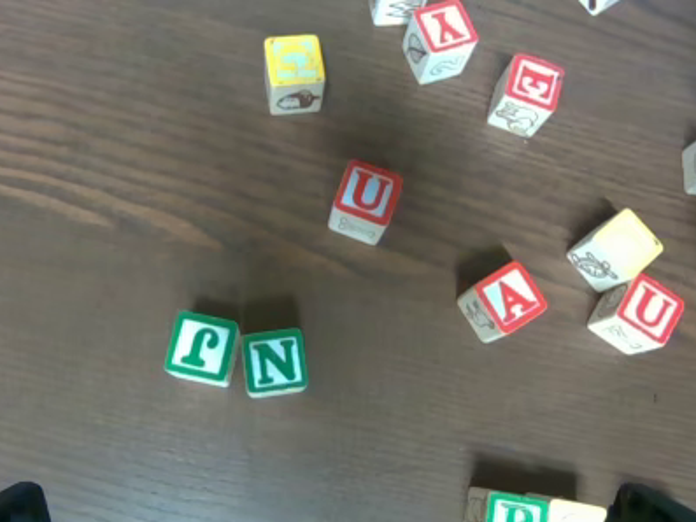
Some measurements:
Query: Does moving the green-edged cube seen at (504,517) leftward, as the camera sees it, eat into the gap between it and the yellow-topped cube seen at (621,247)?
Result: no
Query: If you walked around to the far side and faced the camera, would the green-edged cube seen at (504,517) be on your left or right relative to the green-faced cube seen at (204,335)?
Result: left
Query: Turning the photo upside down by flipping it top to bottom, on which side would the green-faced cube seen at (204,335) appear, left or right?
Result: left
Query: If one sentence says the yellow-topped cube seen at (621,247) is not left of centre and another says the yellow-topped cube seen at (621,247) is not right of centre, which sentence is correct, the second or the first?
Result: the first
